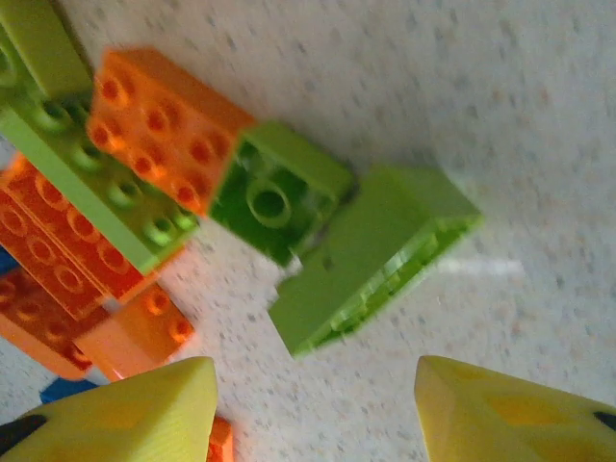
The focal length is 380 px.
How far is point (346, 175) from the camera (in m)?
0.111
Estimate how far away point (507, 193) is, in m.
0.108
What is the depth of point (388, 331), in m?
0.146
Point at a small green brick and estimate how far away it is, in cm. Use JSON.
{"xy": [407, 216], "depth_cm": 8.6}
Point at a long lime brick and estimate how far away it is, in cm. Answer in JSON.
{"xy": [138, 218], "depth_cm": 12.4}
